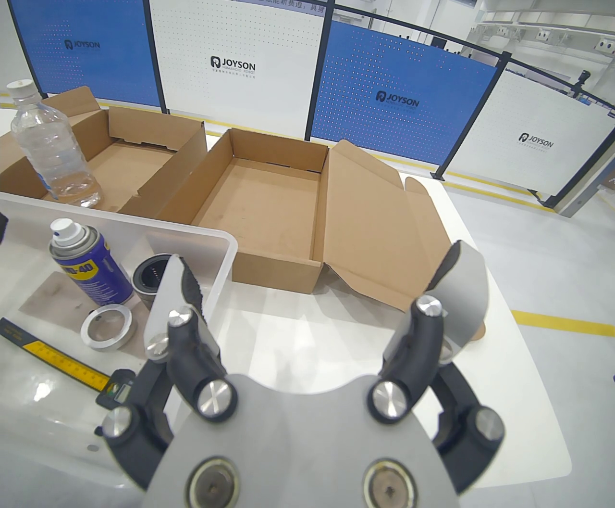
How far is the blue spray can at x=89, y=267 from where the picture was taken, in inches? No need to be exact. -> 8 inches
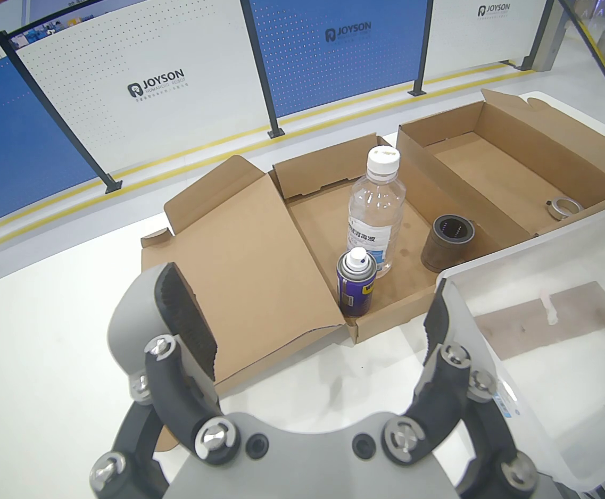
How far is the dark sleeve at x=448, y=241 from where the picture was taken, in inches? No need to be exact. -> 12 inches
